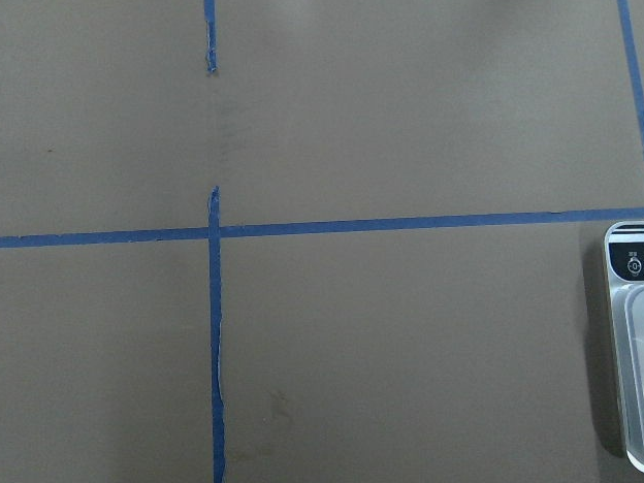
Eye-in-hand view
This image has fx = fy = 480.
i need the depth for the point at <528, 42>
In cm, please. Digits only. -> 45.4
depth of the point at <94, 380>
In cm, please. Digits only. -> 39.5
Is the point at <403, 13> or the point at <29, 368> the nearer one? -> point at <29, 368>
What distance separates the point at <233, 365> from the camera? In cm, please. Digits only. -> 40.1
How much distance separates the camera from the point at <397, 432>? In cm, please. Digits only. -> 39.6
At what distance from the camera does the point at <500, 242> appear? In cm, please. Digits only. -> 42.4
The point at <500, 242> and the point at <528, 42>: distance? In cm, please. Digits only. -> 19.4
